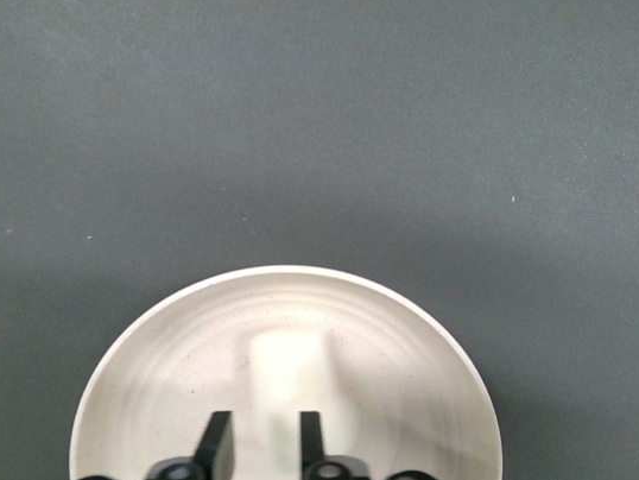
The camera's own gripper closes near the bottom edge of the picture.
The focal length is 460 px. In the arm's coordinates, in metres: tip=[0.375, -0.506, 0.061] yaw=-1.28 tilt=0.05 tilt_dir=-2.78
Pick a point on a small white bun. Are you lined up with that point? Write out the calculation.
Small white bun: pixel (290, 361)
Where the gripper would land: (274, 395)
Gap right in the picture ≈ 0.008 m
Gap up in the picture ≈ 0.017 m
Picture right, in the arm's axes = (cos(yaw), sin(yaw)) = (cos(-1.28), sin(-1.28)) = (0.287, -0.958)
Picture up, in the arm's axes = (-sin(yaw), cos(yaw)) = (0.958, 0.287)
Move = gap right · picture right + gap up · picture up = 0.008 · (0.287, -0.958) + 0.017 · (0.958, 0.287) = (0.019, -0.003) m
New position = tip + move = (0.375, -0.506) + (0.019, -0.003) = (0.394, -0.509) m
Length of the move = √(0.019² + (-0.003)²) = 0.019 m
Lined up (within 0.02 m)? 0.019 < 0.02, so yes
